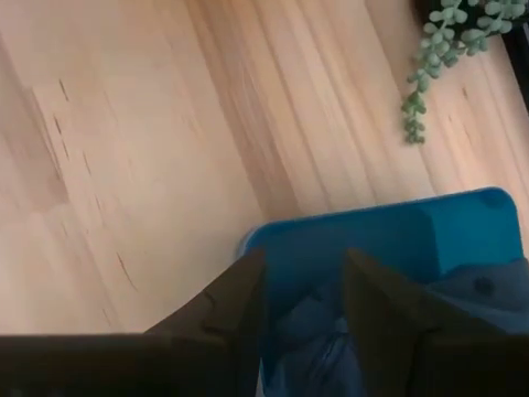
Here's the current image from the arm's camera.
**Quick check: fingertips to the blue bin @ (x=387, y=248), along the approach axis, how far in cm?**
15.3 centimeters

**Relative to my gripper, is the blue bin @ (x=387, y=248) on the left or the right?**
right

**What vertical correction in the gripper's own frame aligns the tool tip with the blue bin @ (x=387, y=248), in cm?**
down 7.8 centimeters

